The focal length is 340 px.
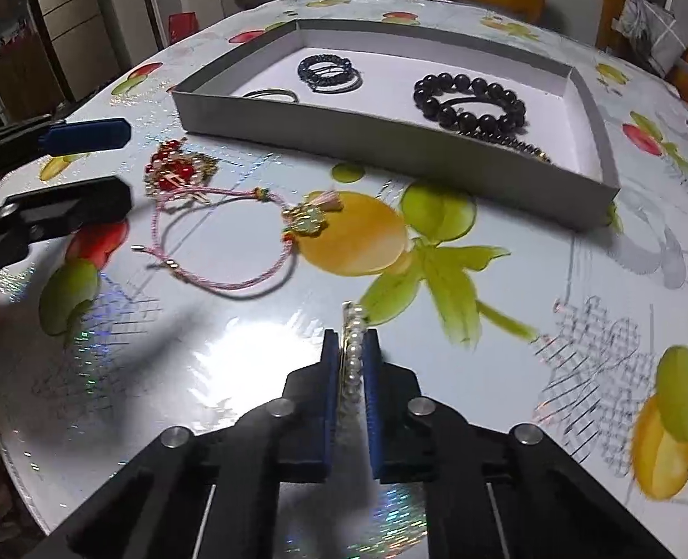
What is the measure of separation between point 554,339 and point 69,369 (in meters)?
0.231

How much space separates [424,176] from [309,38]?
9.91 inches

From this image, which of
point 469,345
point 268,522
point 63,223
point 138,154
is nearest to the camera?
point 268,522

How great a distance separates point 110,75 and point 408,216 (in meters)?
3.733

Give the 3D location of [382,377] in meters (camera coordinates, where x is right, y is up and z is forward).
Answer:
(0.011, -0.028, 0.095)

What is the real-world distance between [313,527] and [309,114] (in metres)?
0.194

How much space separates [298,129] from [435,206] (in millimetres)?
92

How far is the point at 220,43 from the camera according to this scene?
0.366 meters

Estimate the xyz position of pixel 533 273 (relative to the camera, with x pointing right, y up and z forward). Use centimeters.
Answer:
(9.2, 0.2, 14.8)

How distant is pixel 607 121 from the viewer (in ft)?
0.773

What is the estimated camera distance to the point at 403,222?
16.8 centimetres

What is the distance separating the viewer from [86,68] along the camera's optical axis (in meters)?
2.061

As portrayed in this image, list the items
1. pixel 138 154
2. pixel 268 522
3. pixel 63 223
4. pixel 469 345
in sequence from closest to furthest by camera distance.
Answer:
pixel 268 522 < pixel 63 223 < pixel 469 345 < pixel 138 154

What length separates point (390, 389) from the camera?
91 mm

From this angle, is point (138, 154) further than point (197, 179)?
Yes

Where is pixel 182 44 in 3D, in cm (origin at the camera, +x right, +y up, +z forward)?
(-25.0, 35.3, 38.7)

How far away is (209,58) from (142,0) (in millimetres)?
3292

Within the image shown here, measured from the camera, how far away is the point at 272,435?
0.235 ft

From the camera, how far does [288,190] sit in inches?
7.28

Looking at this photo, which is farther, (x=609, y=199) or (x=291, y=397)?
(x=609, y=199)

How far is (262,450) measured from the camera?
2.62 inches

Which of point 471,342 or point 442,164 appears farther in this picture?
point 442,164

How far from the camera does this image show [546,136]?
20.8 centimetres
